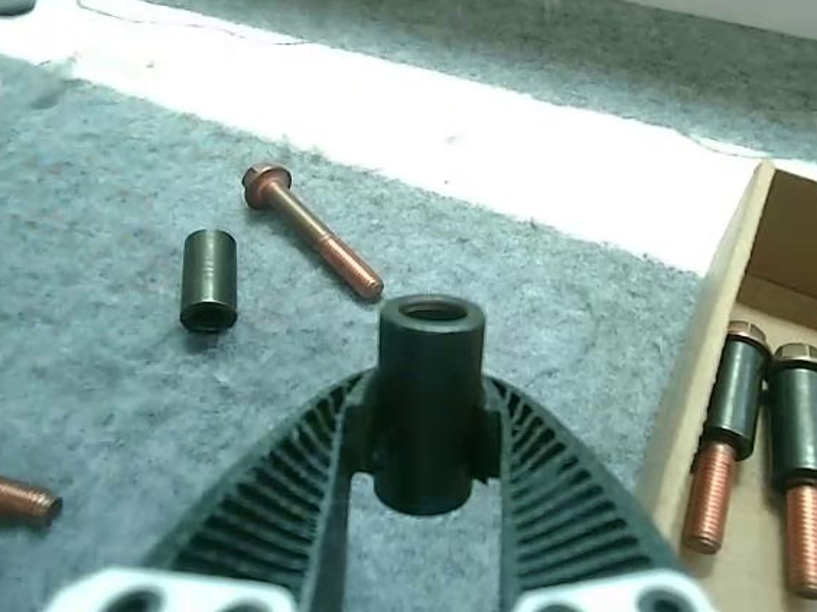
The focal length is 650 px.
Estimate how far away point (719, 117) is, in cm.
33.0
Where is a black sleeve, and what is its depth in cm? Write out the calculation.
Pixel: (429, 381)
Endpoints: (423, 516), (435, 294)
Apparent size = √((435 - 423)² + (516 - 294)²) = 222 px
Actual size ≈ 4.1 cm
Distance from the camera = focal length × actual size / apparent size = 650 × 4.1 / 222 = 12.0 cm
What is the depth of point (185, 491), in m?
0.19
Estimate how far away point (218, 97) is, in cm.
31.6
